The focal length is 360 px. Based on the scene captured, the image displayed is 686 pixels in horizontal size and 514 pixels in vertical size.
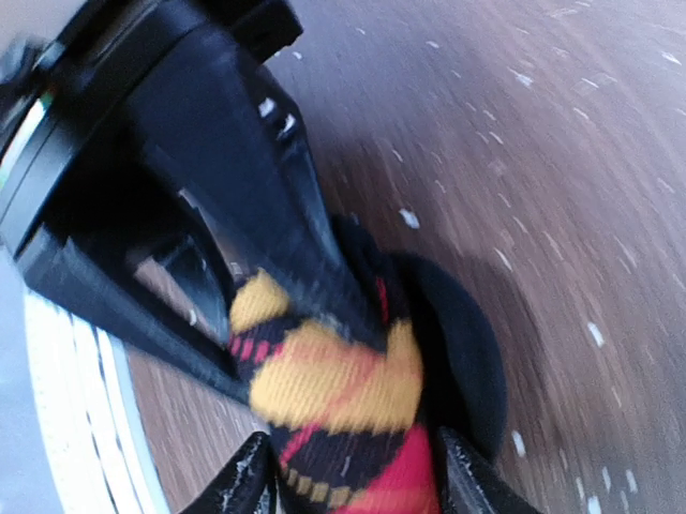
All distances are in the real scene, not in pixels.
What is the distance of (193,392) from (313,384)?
0.327 feet

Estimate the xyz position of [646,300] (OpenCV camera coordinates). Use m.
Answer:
(0.099, 0.015, 0.092)

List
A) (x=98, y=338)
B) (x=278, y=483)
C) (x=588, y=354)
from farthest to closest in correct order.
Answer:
(x=98, y=338) → (x=588, y=354) → (x=278, y=483)

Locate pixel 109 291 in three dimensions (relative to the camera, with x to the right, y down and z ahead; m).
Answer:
(-0.051, 0.008, 0.067)

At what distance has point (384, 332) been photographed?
0.084m

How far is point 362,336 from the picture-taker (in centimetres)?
8.0

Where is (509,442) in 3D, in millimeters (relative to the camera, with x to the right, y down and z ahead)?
(53, 62, 100)

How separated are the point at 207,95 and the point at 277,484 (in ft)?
0.287

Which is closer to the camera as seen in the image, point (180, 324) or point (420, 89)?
point (180, 324)

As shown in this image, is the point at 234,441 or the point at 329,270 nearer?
the point at 329,270

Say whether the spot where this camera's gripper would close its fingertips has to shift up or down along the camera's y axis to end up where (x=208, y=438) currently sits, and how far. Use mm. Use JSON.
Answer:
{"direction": "down", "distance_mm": 26}

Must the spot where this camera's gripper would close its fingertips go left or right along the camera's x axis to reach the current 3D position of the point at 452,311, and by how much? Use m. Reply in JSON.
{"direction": "right", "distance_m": 0.029}

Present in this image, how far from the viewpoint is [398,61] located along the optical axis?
5.46 inches

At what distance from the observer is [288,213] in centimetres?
6.7

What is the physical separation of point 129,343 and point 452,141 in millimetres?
120

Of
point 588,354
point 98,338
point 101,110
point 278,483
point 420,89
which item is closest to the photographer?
point 101,110

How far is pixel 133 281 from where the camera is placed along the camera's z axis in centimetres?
7.3

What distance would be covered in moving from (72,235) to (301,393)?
61mm

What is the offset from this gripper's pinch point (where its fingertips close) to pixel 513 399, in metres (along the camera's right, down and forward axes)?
(0.052, -0.008, 0.011)

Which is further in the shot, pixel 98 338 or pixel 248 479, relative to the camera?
pixel 98 338

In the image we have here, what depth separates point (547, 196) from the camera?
11.0 centimetres

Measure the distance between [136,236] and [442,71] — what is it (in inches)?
4.94

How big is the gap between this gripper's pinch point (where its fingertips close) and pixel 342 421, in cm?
2.9

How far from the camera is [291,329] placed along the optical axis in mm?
78

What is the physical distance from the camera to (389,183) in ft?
0.428

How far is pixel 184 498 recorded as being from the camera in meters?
0.138

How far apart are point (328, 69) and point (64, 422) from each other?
0.271 meters
